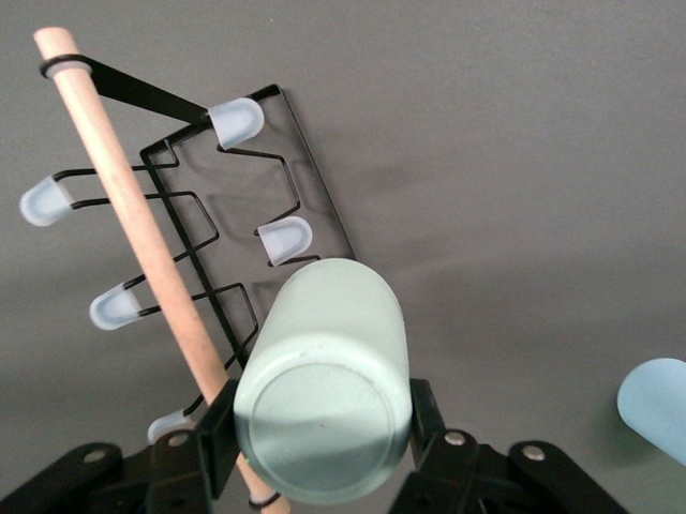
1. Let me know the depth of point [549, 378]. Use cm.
37.0
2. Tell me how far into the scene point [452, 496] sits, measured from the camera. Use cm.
8.5
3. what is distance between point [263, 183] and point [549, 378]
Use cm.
30.6
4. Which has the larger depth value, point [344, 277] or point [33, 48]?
point [33, 48]
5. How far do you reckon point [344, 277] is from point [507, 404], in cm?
27.8
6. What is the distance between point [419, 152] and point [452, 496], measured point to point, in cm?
29.3
